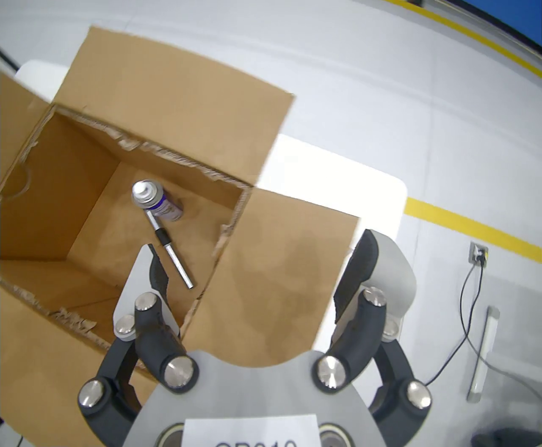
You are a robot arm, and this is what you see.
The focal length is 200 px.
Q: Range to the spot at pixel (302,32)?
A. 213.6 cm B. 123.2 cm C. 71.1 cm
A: B
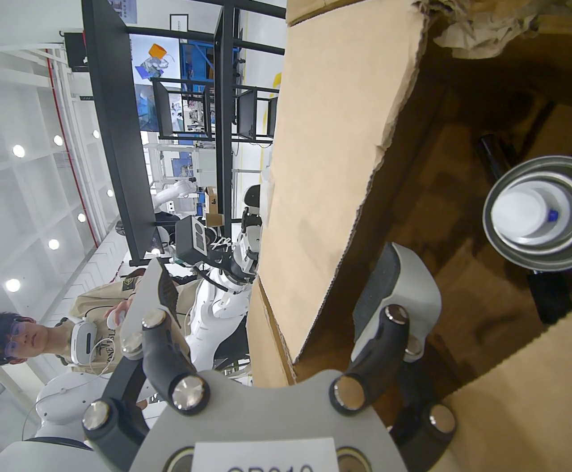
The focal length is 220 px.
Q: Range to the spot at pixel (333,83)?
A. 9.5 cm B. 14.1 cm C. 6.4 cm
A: A
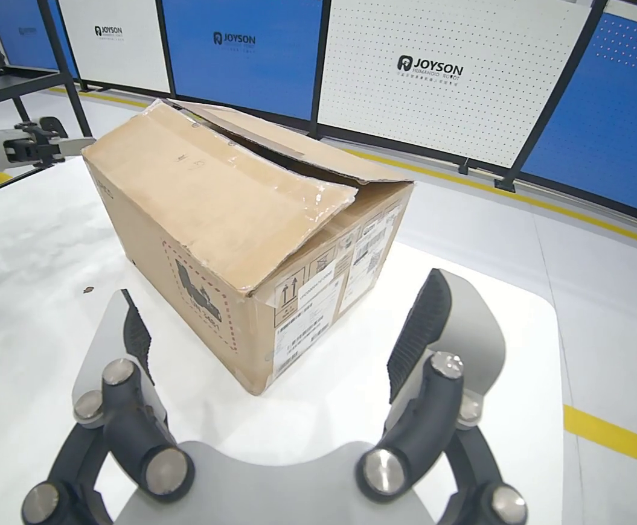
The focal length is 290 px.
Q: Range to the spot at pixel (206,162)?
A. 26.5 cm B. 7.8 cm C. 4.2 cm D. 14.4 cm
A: A
